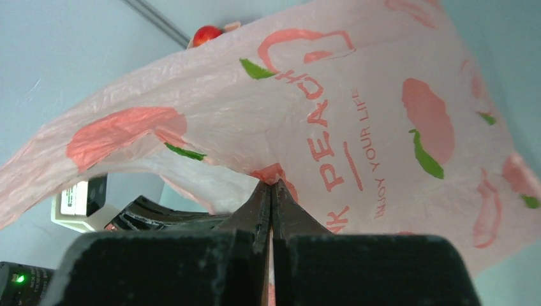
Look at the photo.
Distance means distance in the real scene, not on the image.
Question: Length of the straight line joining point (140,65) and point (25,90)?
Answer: 27.5 cm

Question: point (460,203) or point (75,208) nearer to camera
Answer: point (75,208)

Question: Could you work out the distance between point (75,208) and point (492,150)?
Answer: 45.8 cm

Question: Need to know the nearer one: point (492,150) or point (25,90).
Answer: point (492,150)

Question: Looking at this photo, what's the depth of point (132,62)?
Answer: 75.3 cm

